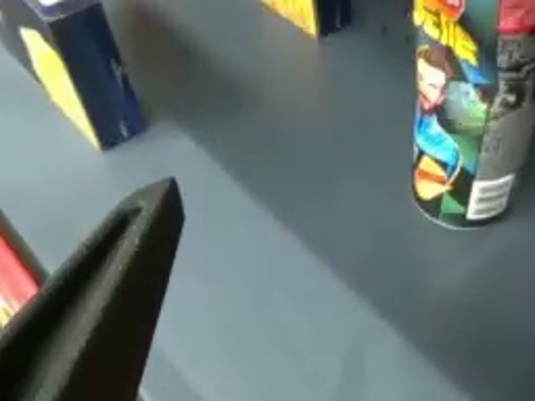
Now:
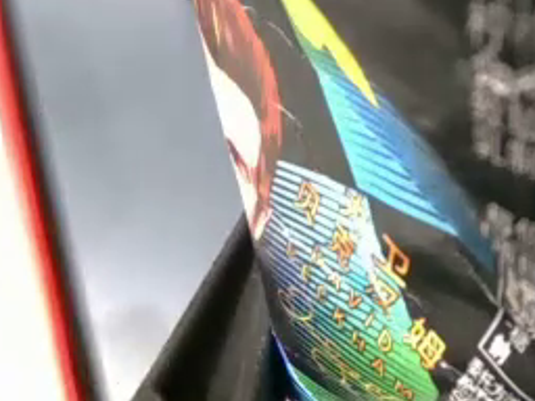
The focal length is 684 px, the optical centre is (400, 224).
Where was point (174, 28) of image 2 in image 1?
[103, 173]
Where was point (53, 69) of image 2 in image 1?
[23, 214]
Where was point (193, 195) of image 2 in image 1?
hidden
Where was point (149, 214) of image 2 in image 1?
hidden
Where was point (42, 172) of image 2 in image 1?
[39, 276]
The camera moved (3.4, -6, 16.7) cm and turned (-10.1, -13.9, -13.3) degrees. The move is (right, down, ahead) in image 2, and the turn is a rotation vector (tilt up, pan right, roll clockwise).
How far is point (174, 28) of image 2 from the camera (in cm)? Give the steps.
Same point in image 1: (103, 173)
Lens distortion: small
Corrected for the turn = (103, 173) rotated by (10.1, 13.9, 13.3) degrees = (309, 10)
Disparity in x = 309 − 174 = 135 px
Pixels from centre = 309 − 400 = -91 px
Depth = (focal length × move right − pixels from centre × move ahead) ÷ disparity = (684 × 3.4 − (-91) × 16.7) ÷ 135 = (2325.6 − (-1519.7)) ÷ 135 = 3845.3 ÷ 135 = 28.5 cm
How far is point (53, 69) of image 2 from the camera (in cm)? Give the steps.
Same point in image 1: (23, 214)
Lens distortion: small
Corrected for the turn = (23, 214) rotated by (10.1, 13.9, 13.3) degrees = (234, 36)
Disparity in x = 234 − 53 = 181 px
Pixels from centre = 234 − 400 = -166 px
Depth = (focal length × move right − pixels from centre × move ahead) ÷ disparity = (684 × 3.4 − (-166) × 16.7) ÷ 181 = (2325.6 − (-2772.2)) ÷ 181 = 5097.8 ÷ 181 = 28.2 cm
